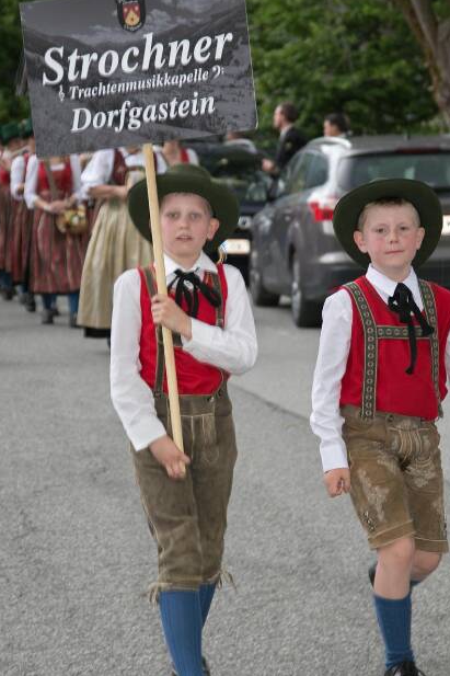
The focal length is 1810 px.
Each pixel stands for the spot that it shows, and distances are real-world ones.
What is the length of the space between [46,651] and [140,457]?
95cm

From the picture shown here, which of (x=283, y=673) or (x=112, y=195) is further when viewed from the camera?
(x=112, y=195)

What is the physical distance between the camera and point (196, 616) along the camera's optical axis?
14.6 feet

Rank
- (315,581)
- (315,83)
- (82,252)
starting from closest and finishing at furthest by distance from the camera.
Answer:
(315,581)
(82,252)
(315,83)

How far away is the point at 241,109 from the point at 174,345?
0.72 metres

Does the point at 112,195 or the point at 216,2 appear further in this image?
the point at 112,195

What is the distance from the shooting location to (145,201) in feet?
15.7

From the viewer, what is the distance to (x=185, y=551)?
4454 millimetres

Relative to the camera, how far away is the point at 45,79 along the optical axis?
4867mm

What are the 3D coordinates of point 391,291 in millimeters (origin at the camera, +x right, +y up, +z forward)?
(424, 117, 4627)

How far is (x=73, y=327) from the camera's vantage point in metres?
16.4

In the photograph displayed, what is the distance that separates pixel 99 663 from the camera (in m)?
5.06

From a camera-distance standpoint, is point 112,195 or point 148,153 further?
point 112,195

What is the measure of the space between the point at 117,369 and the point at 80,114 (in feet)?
2.57

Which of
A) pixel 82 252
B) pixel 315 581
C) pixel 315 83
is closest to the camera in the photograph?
pixel 315 581

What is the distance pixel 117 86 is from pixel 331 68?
2222 centimetres

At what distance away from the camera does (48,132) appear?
4.88 metres

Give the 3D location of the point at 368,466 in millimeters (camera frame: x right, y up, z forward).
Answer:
(360, -322, 4561)

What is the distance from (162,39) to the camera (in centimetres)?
482

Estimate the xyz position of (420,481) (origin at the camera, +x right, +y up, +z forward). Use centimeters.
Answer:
(50, -37, 463)

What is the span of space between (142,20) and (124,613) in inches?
75.7

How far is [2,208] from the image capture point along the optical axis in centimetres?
2092

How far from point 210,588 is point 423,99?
2325cm
